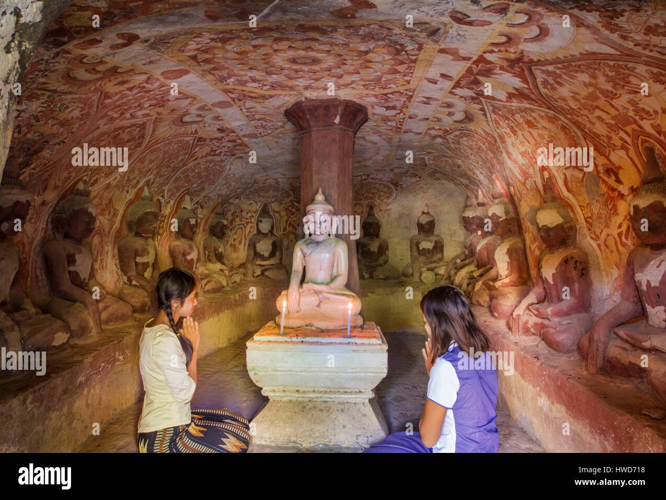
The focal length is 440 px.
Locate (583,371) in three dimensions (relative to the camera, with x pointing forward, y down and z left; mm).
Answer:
(3847, 1064, -2205)

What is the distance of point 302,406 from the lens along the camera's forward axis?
12.6 feet

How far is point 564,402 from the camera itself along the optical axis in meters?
3.74

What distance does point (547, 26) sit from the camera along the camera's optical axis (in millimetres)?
2979

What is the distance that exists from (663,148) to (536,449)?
2767 millimetres

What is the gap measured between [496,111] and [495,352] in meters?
2.91

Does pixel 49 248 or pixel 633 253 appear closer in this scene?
pixel 633 253

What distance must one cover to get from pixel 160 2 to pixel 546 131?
3.72 meters

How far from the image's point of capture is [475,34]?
10.9 feet

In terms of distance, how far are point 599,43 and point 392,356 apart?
5.23 meters

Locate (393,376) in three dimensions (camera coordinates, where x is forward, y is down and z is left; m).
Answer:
(6.01, 1.74, -0.83)

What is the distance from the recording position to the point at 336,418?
381cm

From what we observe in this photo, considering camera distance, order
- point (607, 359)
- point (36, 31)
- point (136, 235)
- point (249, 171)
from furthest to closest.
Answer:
1. point (249, 171)
2. point (136, 235)
3. point (607, 359)
4. point (36, 31)

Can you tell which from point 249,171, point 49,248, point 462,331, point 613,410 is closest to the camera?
point 462,331

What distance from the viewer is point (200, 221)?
8476 millimetres

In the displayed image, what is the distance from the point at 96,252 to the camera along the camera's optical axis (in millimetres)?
5733

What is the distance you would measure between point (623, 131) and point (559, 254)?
5.82ft

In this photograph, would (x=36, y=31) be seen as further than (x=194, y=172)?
No

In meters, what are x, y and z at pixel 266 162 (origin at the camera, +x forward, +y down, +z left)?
(7.72, -1.55, 1.18)

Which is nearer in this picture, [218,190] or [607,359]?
[607,359]

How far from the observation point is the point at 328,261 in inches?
181

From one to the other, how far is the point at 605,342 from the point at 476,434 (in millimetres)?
2330

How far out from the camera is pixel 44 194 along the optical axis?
15.0ft
